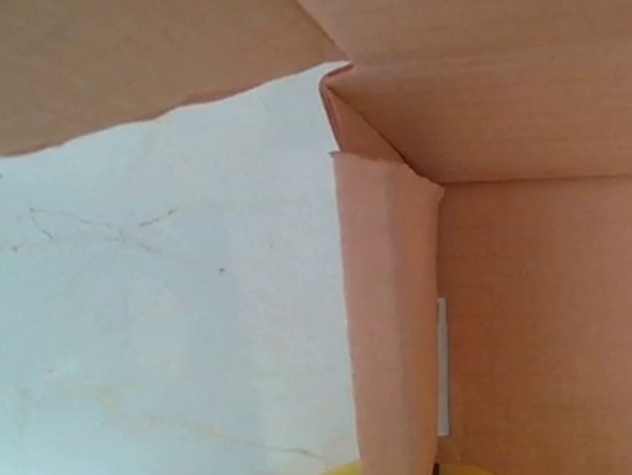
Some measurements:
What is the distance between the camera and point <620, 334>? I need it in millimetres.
91 mm.
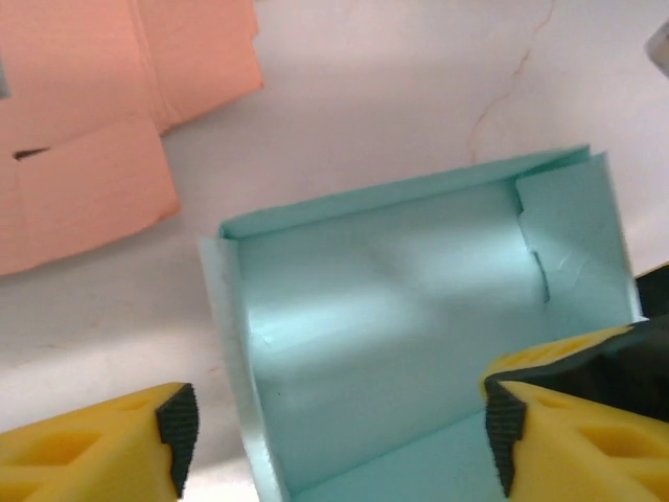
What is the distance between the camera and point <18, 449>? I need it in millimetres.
64 mm.
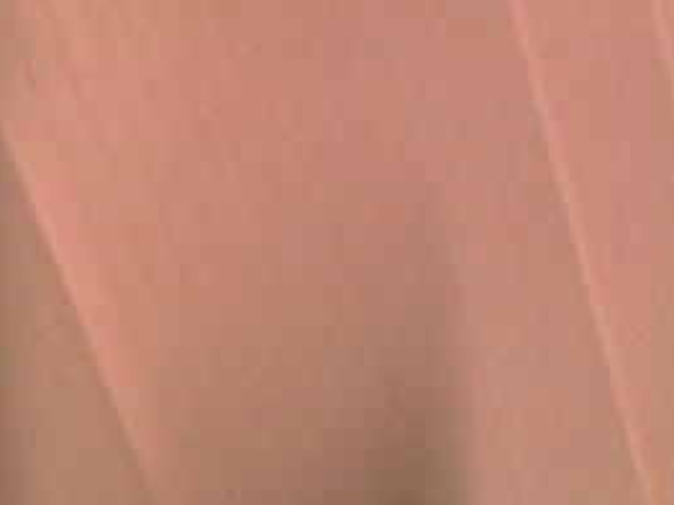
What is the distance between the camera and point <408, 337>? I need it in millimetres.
138 mm.
